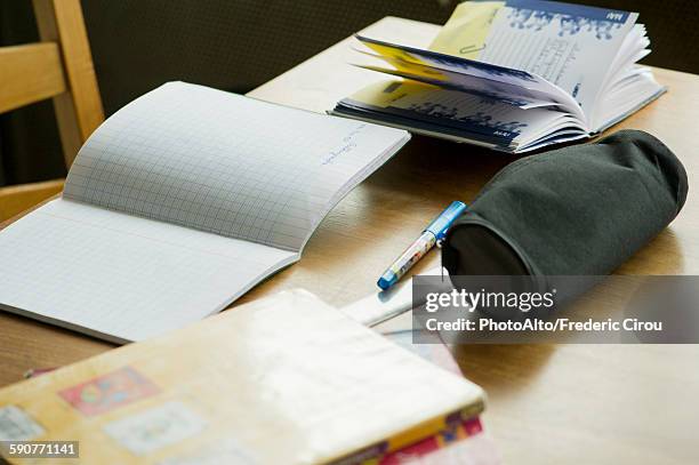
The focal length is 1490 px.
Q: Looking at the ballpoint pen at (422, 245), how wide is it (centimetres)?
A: Maybe 1.1 cm.
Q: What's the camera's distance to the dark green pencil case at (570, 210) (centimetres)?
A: 96.3 cm, roughly.
